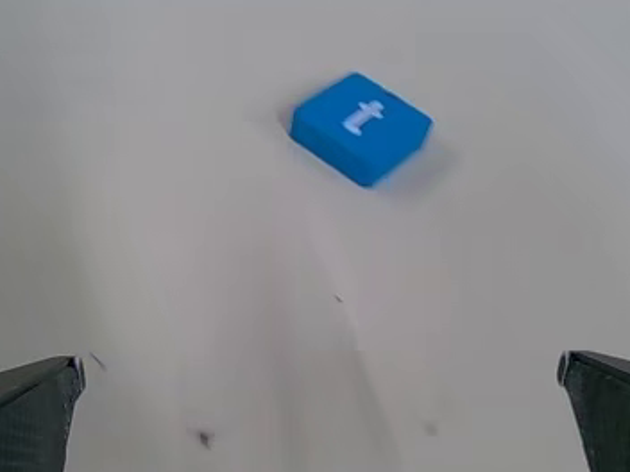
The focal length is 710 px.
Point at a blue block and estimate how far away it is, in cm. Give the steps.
Position in the image: (362, 129)
Edges: (314, 97), (404, 158)
Apparent size = sqrt((404 - 314)^2 + (158 - 97)^2) = 109 px
Real size: about 3.6 cm
Depth = focal length * real size / apparent size = 710 * 3.6 / 109 = 23.4 cm
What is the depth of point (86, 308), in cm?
17.4
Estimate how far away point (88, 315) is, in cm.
17.3
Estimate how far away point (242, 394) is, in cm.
17.2
